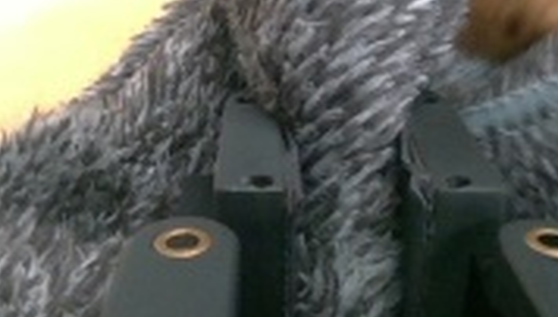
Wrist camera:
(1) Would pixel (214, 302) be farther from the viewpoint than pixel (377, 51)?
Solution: no
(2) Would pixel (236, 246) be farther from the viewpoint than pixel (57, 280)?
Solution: no
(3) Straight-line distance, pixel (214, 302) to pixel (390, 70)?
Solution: 4.5 centimetres
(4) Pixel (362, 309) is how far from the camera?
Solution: 9.0 centimetres
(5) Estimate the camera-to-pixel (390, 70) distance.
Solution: 9.6 centimetres
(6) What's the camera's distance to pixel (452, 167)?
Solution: 8.6 centimetres
